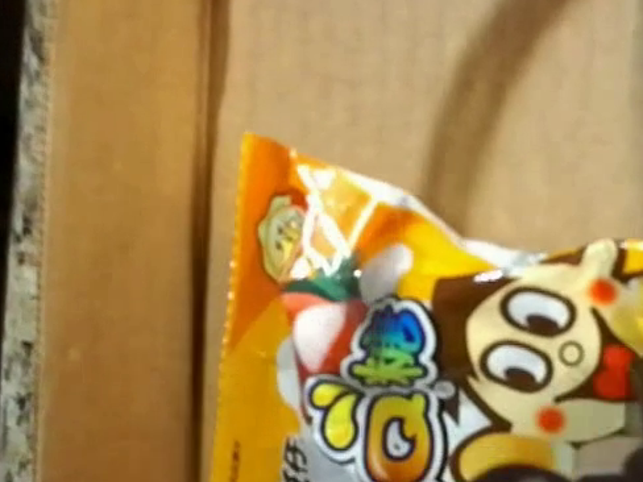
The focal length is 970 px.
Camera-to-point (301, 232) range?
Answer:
The camera is 7.7 in from point (301, 232).
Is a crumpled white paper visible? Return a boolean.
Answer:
false
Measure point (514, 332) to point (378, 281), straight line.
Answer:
Roughly 1.2 in in a straight line.
